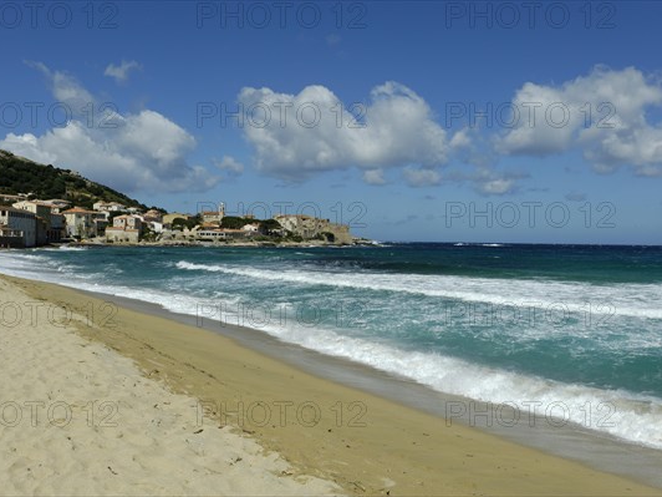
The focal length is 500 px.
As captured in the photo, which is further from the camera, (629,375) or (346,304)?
(346,304)

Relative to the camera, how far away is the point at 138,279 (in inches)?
1351

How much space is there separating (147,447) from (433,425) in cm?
462

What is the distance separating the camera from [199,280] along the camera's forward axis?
33.4 m

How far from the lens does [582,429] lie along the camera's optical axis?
8.67 m

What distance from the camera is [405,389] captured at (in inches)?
417

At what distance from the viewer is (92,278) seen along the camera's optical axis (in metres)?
34.2

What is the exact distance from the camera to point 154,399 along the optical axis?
7.33m

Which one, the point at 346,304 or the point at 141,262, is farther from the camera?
the point at 141,262

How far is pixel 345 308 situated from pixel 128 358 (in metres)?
12.0

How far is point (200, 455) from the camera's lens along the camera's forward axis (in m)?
5.58

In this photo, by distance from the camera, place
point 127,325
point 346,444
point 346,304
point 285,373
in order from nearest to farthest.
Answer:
point 346,444, point 285,373, point 127,325, point 346,304

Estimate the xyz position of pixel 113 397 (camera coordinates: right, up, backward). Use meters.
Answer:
(-3.19, -2.19, -7.22)

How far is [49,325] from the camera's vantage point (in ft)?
39.6

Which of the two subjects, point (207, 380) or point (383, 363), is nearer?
point (207, 380)

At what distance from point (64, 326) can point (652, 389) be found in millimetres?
13420

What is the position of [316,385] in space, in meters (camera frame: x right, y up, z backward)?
(-0.30, -2.82, -10.22)

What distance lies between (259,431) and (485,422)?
14.1ft

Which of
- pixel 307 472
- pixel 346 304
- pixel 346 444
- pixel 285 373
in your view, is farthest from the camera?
pixel 346 304

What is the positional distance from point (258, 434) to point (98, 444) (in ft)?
6.26

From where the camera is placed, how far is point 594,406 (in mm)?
9567

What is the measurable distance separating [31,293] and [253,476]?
18174 millimetres

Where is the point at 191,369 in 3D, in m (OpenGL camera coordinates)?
(-2.76, -2.38, -9.74)
